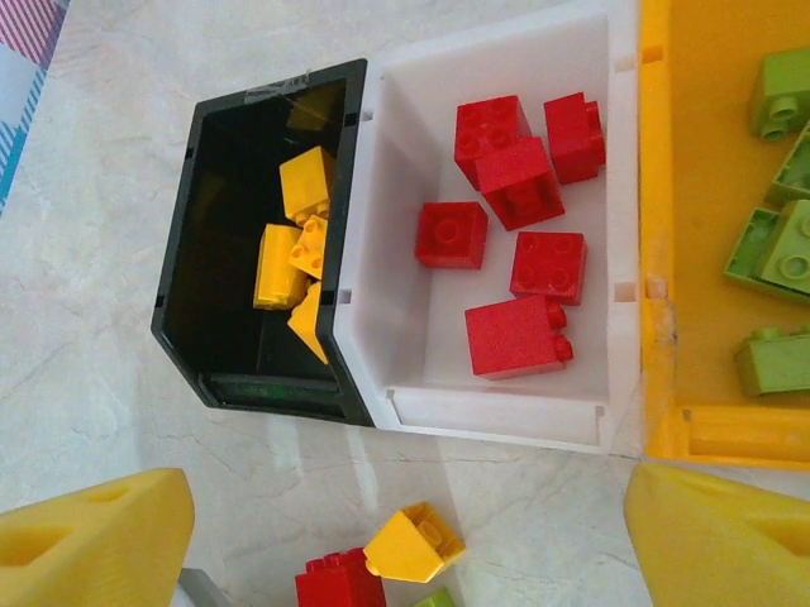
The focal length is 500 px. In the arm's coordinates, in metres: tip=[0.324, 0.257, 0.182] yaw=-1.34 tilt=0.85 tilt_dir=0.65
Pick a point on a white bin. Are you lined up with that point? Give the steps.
White bin: pixel (500, 424)
Spot straight below the gripper: (554, 469)
Offset right in the picture ≈ -0.015 m
Offset up in the picture ≈ 0.020 m
Picture right, in the arm's axes = (cos(yaw), sin(yaw)) = (cos(-1.34), sin(-1.34)) = (0.229, -0.973)
Picture up, in the arm's axes = (-sin(yaw), cos(yaw)) = (0.973, 0.229)
Move = offset right × picture right + offset up × picture up = -0.015 × (0.229, -0.973) + 0.020 × (0.973, 0.229) = (0.016, 0.019) m
Target = tip + move = (0.324, 0.257) + (0.016, 0.019) = (0.340, 0.276) m
Distance to move = √(0.016² + 0.019²) = 0.025 m
Lined up (within 0.02 m)? 0.025 ≥ 0.02, so no
